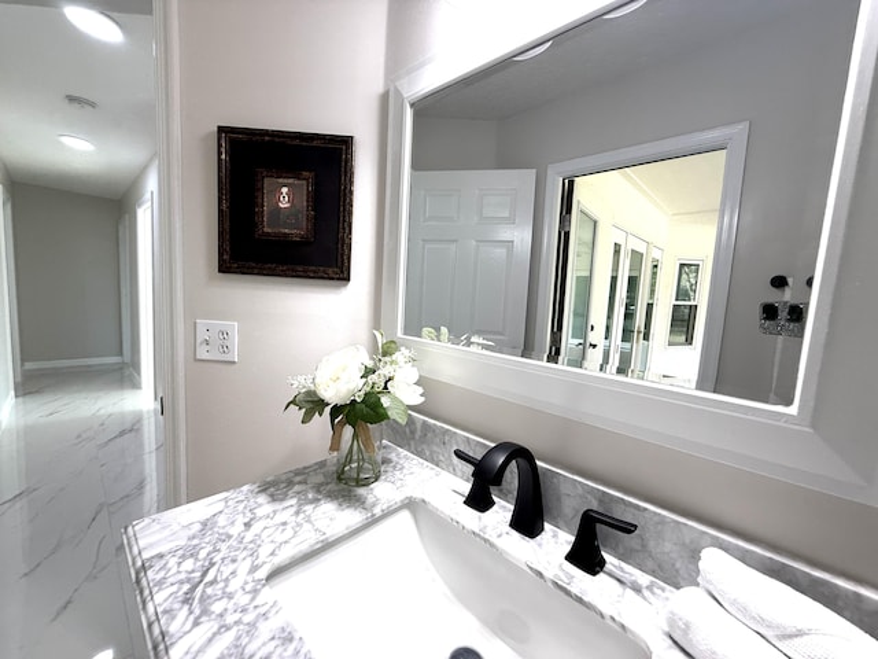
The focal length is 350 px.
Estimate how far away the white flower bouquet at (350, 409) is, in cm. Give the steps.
Opposite edges: (302, 424), (403, 347)
Physical span: about 26.0 cm
Span in the image = sqrt((403 - 302)^2 + (424 - 347)^2) = 127 px
Distance from the camera = focal length * physical span / span in the image = 350 * 26.0 / 127 = 71.7 cm
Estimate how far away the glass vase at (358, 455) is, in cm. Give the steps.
Opposite edges: (364, 425), (364, 486)
Physical span: about 13.6 cm
Span in the image = 486 - 425 = 61 px
Distance from the camera = focal length * physical span / span in the image = 350 * 13.6 / 61 = 78.0 cm
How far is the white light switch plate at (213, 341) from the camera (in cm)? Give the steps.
Opposite edges: (216, 320), (216, 361)
Physical span: about 11.7 cm
Span in the image = 361 - 320 = 41 px
Distance from the camera = focal length * physical span / span in the image = 350 * 11.7 / 41 = 99.9 cm
